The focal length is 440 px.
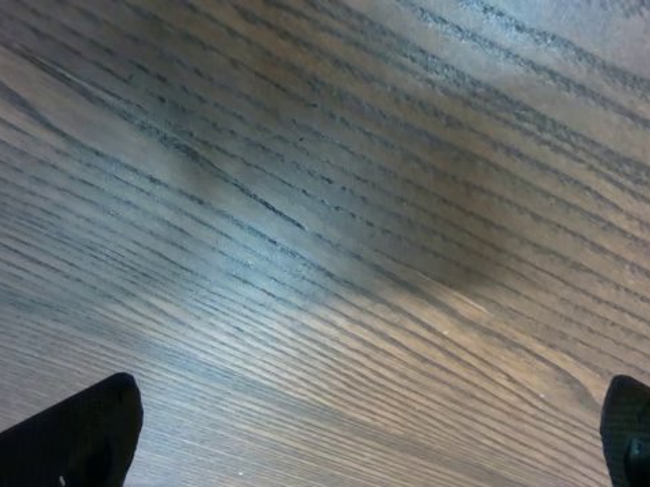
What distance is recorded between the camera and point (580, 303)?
5.34 inches

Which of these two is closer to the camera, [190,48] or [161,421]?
[190,48]

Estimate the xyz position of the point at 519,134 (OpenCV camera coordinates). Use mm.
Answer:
(48, -27, 105)

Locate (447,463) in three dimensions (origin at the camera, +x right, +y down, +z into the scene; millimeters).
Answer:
(56, 100, 194)

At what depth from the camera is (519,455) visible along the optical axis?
0.189 meters

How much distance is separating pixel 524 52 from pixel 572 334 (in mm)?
99

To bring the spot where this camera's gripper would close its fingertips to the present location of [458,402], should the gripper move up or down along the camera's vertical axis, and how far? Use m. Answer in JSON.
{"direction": "down", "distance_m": 0.028}

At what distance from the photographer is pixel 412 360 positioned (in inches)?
6.08

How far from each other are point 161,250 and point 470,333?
0.101m

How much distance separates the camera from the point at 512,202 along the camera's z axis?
0.116 metres

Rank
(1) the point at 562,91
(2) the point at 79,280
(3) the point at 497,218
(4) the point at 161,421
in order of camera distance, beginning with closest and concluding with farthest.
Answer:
(1) the point at 562,91 < (3) the point at 497,218 < (2) the point at 79,280 < (4) the point at 161,421

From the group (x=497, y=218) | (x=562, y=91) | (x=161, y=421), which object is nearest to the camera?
(x=562, y=91)

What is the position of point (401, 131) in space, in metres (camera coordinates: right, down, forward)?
(0.019, -0.027, 0.106)

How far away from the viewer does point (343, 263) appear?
13.1cm

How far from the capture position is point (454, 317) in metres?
0.141

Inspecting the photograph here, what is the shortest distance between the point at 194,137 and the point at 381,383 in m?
0.108

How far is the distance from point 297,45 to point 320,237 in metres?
0.051

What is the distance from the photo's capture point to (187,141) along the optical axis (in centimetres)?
11.1

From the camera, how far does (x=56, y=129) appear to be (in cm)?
11.1

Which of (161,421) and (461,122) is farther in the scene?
(161,421)

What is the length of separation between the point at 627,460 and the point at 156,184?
0.123m

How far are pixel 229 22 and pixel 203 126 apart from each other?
2.5cm

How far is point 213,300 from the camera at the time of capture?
0.465ft

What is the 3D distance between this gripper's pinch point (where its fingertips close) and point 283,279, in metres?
0.051

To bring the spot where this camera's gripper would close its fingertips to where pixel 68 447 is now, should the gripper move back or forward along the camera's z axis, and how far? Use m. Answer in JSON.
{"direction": "back", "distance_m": 0.018}

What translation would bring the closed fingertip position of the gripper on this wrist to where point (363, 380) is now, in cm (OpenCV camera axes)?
(0.7, 1.7, 6.7)
